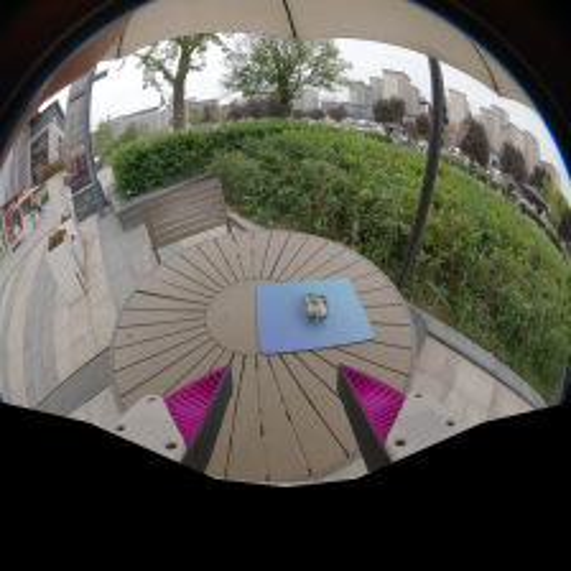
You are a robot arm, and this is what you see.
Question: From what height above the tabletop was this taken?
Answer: 41.5 cm

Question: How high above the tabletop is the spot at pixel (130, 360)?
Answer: 0.0 cm

